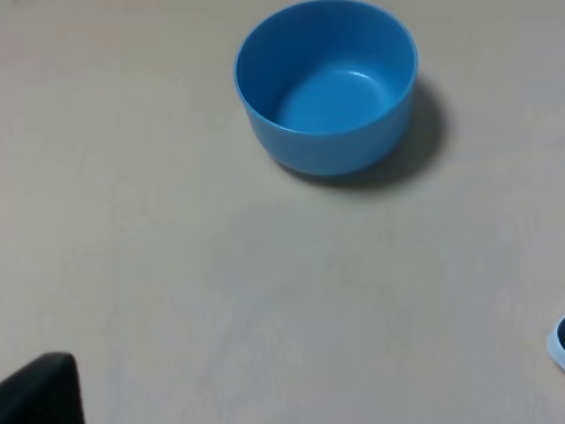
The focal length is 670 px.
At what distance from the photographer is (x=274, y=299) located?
1.293 ft

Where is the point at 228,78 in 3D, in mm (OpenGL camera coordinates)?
(-39, 97, -494)

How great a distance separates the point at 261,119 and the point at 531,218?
0.563 ft

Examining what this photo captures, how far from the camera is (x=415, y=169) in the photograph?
43.2cm

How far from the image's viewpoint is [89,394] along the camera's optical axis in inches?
14.88

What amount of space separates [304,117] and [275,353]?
0.558 ft

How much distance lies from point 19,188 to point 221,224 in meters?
0.14

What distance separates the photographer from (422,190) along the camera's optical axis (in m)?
0.42

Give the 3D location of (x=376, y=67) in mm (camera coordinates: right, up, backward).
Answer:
(65, 100, -467)

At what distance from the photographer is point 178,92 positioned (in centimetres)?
49.2

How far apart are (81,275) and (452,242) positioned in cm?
22.6

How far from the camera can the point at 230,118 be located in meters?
0.47

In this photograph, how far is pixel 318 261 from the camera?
0.40 metres

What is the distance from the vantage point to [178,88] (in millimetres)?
494

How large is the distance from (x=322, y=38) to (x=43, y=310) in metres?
0.25

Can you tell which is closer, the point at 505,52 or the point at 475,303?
the point at 475,303

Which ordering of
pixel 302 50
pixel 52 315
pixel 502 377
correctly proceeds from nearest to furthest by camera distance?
pixel 502 377 < pixel 52 315 < pixel 302 50

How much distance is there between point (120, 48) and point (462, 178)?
27.6cm

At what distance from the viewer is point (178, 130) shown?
47.2cm

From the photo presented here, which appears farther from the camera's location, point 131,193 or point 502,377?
point 131,193

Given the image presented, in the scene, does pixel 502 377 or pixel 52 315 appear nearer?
pixel 502 377

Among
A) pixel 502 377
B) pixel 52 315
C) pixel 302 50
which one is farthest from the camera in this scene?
pixel 302 50

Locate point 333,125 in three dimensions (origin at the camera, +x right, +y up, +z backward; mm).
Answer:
(35, 58, -457)
